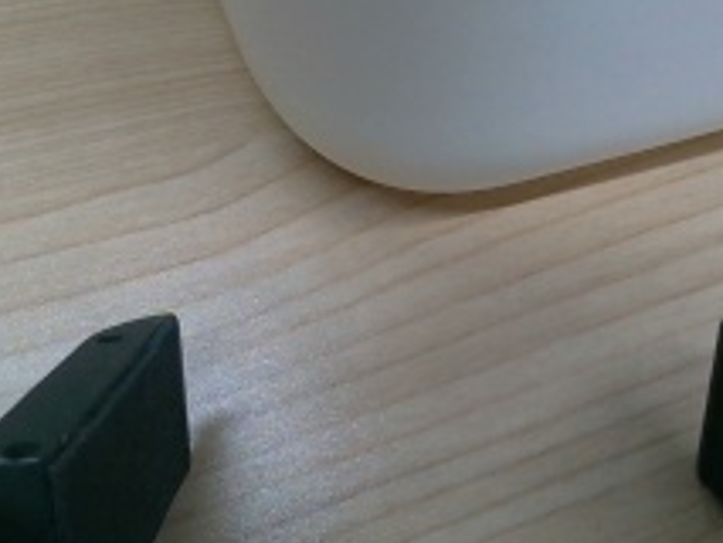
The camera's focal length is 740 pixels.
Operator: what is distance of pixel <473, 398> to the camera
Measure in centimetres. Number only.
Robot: 11.2
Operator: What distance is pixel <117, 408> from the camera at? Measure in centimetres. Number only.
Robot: 7.2
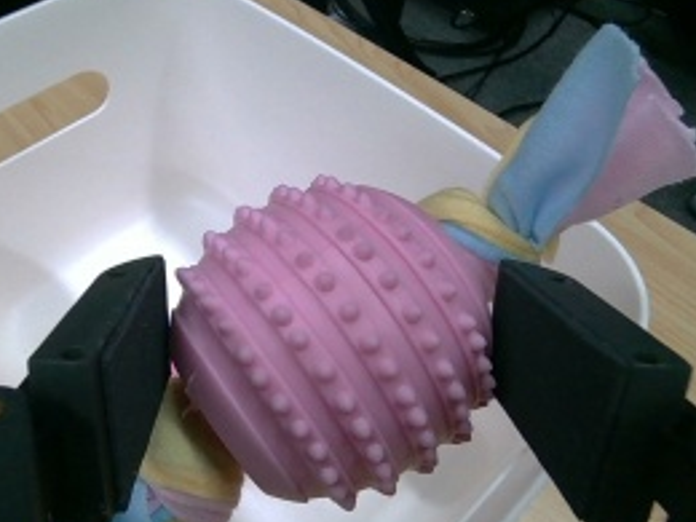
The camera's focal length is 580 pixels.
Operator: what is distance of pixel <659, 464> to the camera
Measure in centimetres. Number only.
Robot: 7.4
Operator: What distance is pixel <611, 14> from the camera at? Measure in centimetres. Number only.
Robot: 175.0
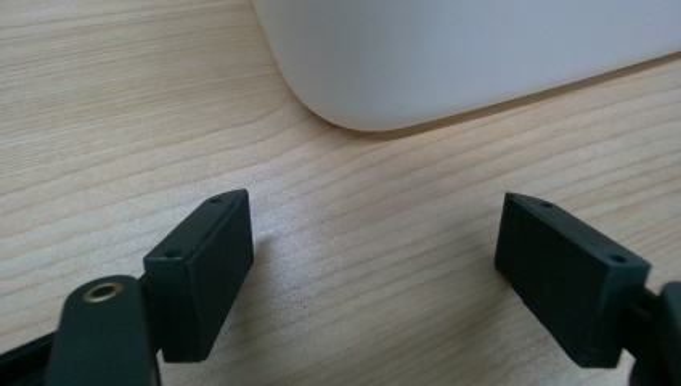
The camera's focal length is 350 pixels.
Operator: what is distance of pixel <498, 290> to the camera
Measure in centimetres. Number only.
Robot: 10.5
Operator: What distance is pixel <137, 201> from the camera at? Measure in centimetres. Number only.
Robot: 11.7
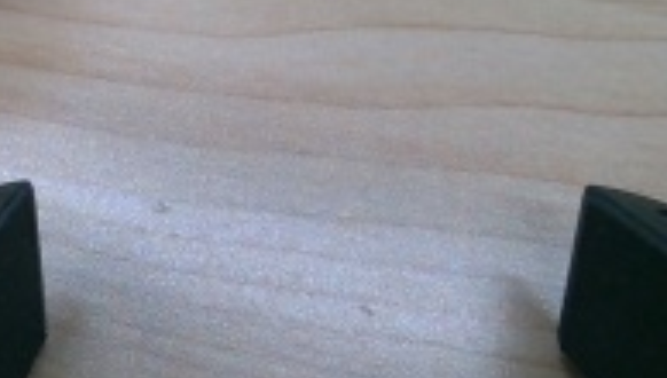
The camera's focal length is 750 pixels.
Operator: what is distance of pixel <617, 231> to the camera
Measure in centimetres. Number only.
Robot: 8.5
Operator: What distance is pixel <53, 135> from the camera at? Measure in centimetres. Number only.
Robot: 11.4
